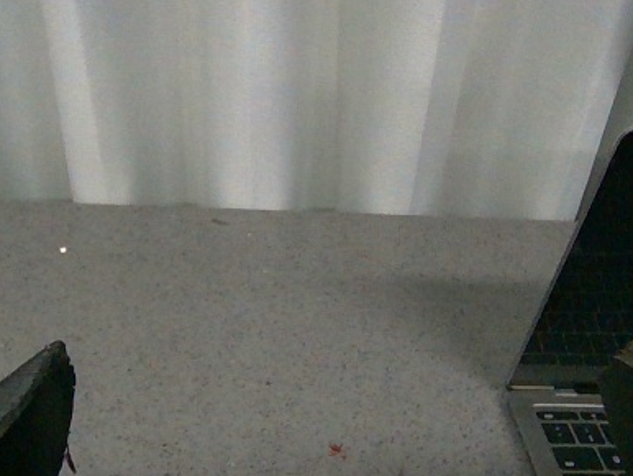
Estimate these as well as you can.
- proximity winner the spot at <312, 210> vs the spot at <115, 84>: The spot at <115, 84>.
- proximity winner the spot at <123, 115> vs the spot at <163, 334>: The spot at <163, 334>.
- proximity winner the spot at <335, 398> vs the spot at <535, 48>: The spot at <335, 398>.
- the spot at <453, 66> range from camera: 58 centimetres.
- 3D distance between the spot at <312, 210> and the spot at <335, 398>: 26 centimetres.
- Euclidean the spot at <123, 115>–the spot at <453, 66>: 30 centimetres.
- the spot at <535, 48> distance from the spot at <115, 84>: 38 centimetres.
